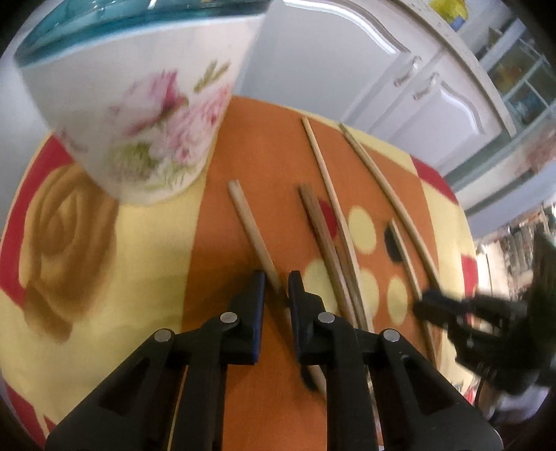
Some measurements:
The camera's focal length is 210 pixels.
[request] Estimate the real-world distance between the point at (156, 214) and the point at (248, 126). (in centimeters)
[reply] Somewhere around 11.0 cm.
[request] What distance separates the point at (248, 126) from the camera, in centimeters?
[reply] Depth: 17.5 cm.
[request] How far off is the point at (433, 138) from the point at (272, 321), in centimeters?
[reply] 72.0 cm or so.
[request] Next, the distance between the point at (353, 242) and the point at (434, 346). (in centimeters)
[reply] Approximately 15.3 cm.
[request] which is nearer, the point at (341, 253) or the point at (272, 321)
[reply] Pretty sure it's the point at (272, 321).
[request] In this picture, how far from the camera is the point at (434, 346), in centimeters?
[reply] 15.0 cm or so.
